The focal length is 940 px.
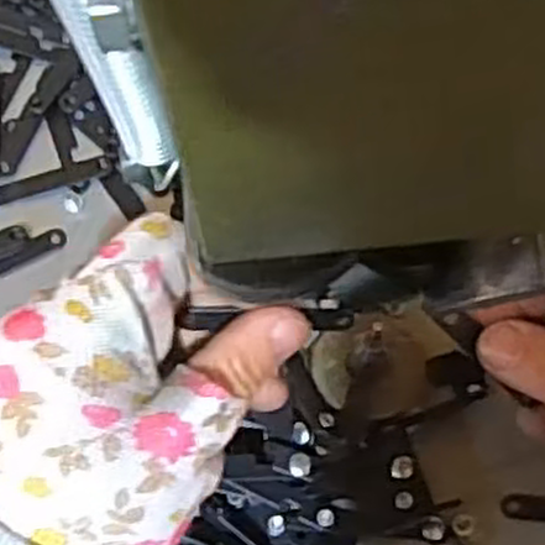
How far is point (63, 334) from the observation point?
23.5cm

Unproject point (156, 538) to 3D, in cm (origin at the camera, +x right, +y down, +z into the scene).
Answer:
(-3.1, 7.0, 24.4)

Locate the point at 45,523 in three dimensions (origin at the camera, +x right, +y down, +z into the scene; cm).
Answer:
(-5.6, 6.2, 22.9)

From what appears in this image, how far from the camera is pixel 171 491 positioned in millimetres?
244

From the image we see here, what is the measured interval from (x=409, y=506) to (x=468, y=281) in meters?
0.119

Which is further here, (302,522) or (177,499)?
(302,522)

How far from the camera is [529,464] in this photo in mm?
334

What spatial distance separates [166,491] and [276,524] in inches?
3.00

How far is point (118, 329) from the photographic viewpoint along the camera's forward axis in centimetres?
23.9

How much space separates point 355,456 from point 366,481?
1.0 centimetres

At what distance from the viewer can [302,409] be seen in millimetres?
327

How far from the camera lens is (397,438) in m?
0.330

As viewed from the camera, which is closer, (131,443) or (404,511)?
(131,443)

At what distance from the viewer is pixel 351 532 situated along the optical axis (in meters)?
0.324

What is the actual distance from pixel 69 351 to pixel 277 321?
0.206 ft

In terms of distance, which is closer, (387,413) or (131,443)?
(131,443)

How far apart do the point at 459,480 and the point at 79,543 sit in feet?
0.505

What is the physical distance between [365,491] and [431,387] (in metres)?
0.045

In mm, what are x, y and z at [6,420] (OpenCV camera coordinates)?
(-66, 37, 233)

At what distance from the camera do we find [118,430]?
237mm

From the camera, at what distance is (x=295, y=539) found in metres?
0.309
